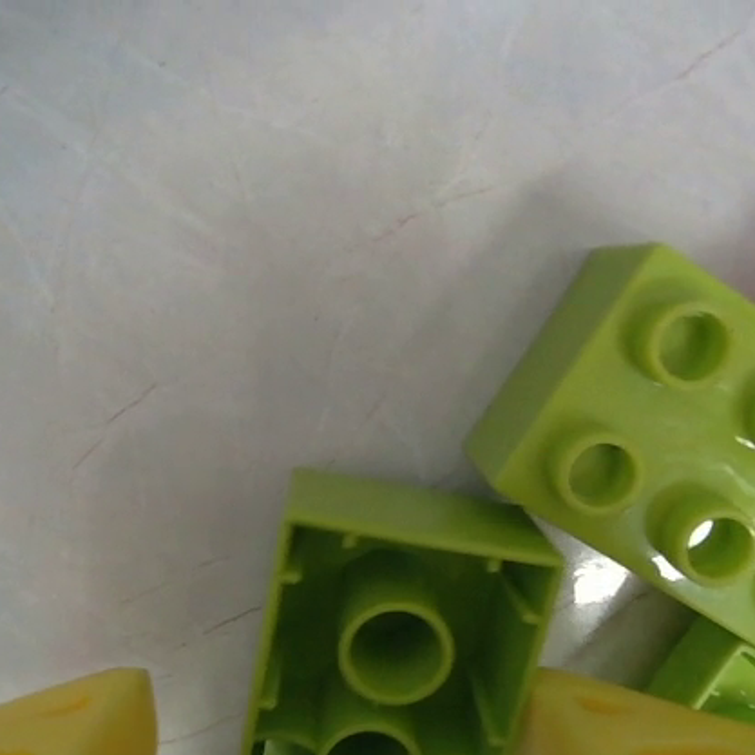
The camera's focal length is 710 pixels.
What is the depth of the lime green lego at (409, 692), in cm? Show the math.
Real span ≈ 3.1 cm
Endpoints: (258, 667), (520, 712)
Apparent span = √((520 − 258)² + (712 − 667)²) = 266 px
Distance from the camera = focal length × real span ÷ apparent span = 710 × 3.1 ÷ 266 = 8.3 cm
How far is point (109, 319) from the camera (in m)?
0.095
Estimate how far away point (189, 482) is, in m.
0.100
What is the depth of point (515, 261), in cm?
9.3
